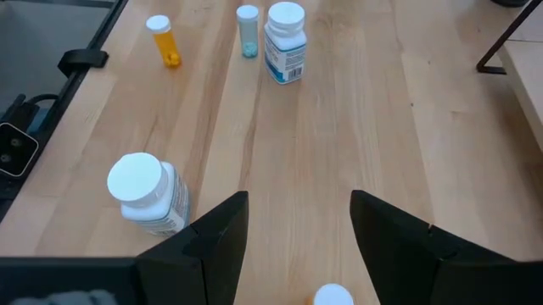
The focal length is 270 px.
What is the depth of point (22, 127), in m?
0.28
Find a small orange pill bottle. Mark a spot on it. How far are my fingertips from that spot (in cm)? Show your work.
Where the fingertips would meet: pixel (299, 199), depth ≈ 10.9 cm
Small orange pill bottle: pixel (159, 25), depth ≈ 31.2 cm
Ahead = object depth - fingertip depth = 31.2 - 10.9 = 20.3 cm
Right of the fingertips ≈ -14.1 cm
Down from the fingertips ≈ -16.5 cm
Total distance = √(ahead² + right² + down²) = √(20.3² + (-14.1)² + (-16.5)²) = 29.7 cm
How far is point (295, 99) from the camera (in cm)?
33.9
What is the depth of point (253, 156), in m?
0.30
